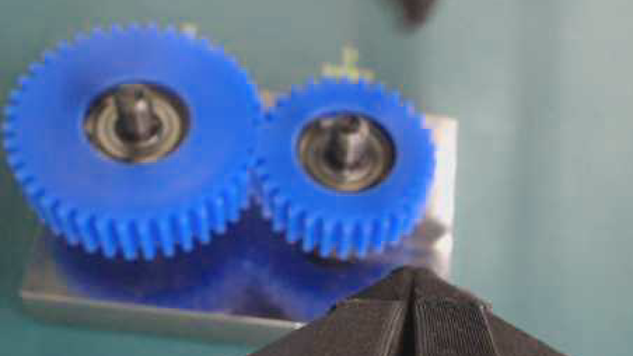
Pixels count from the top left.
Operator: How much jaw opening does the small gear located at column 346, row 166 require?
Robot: Looks like 0.059 meters.
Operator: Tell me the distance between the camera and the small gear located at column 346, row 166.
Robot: I'd say 0.296 meters.
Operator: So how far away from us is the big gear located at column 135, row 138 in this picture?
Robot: Approximately 0.289 meters.
